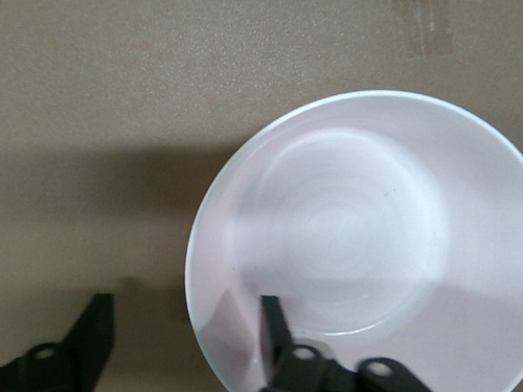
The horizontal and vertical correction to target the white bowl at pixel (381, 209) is 81 mm to the right and 41 mm up.
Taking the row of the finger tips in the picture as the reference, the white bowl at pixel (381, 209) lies above it.
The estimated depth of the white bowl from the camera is 169 mm.
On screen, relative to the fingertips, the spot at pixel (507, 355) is lower.
